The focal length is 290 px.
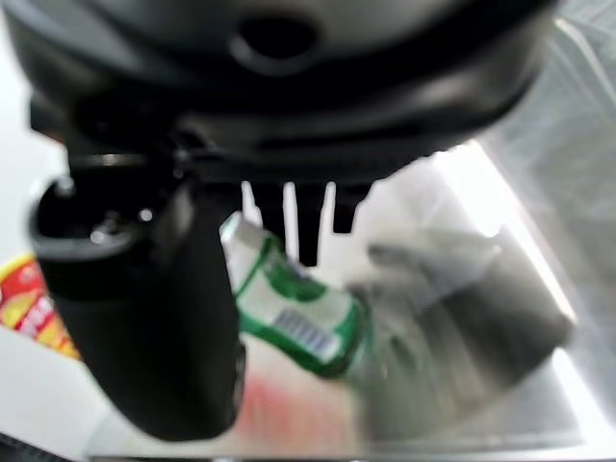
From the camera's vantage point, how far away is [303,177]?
7.3 centimetres

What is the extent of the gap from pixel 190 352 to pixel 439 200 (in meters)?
0.159

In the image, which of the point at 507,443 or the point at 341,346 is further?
the point at 341,346

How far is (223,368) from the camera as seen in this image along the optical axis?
84 millimetres

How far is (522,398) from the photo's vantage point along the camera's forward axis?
0.098m

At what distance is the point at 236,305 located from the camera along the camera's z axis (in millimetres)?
90

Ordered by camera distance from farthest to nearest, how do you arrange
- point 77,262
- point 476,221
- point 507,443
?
point 476,221, point 507,443, point 77,262

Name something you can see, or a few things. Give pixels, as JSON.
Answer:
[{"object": "can", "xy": [298, 313]}]

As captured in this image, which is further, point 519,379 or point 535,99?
point 535,99

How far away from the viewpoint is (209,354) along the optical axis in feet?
0.253

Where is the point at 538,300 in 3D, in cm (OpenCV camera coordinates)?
(8.6, 2.2, 10.8)

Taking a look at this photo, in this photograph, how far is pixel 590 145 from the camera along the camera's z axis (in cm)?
12.5

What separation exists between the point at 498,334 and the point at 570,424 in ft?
0.107

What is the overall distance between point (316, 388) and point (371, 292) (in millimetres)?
66

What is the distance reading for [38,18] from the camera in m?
0.040

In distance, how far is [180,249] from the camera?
0.064 metres

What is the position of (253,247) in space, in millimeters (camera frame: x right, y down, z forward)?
(-22, 3, 123)

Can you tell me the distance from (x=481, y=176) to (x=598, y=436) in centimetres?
12.1
